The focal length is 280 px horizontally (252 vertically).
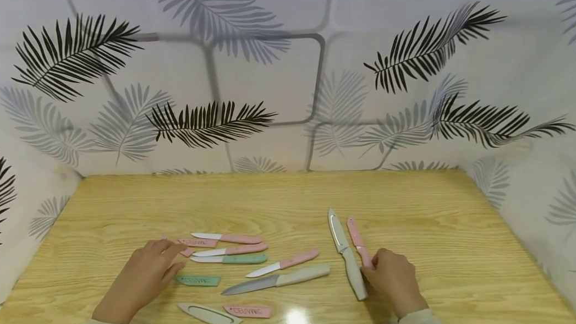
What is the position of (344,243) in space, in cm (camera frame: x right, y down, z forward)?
(11.4, 18.6, 59.1)

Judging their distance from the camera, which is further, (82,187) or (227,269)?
(82,187)

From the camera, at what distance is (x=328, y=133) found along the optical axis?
634 mm

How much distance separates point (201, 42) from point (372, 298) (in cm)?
56.3

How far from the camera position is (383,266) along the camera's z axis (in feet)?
1.579

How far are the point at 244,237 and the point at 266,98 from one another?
31.8 centimetres

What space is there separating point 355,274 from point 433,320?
0.156 metres

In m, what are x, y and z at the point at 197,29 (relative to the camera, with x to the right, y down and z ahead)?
(-0.139, -0.226, 0.429)

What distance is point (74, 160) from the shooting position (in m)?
0.627

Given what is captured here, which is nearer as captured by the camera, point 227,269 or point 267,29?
point 267,29

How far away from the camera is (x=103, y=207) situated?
631mm

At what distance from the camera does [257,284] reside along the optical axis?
0.516 m

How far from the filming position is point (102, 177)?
2.307 feet

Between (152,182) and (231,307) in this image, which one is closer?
(231,307)

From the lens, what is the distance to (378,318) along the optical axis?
0.496 metres

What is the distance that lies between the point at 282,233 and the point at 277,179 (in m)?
0.173

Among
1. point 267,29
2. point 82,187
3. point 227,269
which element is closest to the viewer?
point 267,29

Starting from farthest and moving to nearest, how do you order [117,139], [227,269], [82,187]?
[82,187] > [117,139] > [227,269]

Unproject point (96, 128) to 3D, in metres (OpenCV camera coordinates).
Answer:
(-0.398, -0.078, 0.559)

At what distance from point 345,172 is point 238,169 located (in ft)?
0.916

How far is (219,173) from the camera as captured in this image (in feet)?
2.390

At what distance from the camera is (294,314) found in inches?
19.00

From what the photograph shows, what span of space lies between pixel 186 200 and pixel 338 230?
1.163ft
